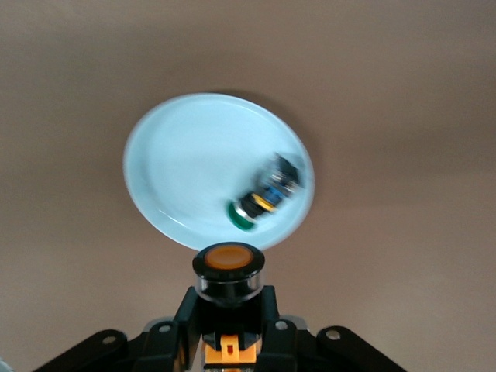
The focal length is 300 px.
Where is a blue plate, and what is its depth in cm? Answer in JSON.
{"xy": [197, 151], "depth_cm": 30.0}
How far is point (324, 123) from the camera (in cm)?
27.9
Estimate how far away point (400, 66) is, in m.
0.248
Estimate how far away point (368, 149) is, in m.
0.290
